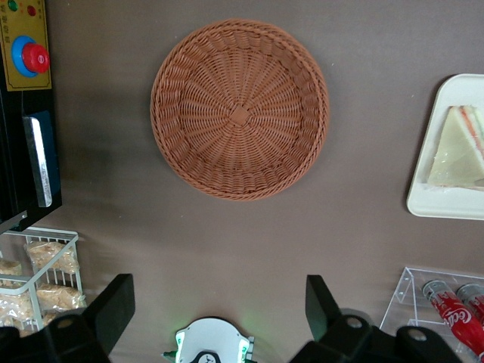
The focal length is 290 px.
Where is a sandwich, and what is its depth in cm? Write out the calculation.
Position in the image: (455, 155)
Endpoints: (455, 186), (463, 105)
Size in pixels = √((463 − 455)² + (186 − 105)²) = 81 px
Physical size ≈ 14.1 cm
Distance = focal length × physical size / size in pixels = 290 × 14.1 / 81 = 50.5 cm
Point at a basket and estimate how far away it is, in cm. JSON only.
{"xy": [240, 108], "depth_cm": 51.6}
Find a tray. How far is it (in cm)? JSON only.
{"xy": [435, 200], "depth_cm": 57.3}
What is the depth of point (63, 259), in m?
0.632
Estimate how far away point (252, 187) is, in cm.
54.3
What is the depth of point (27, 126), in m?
0.446
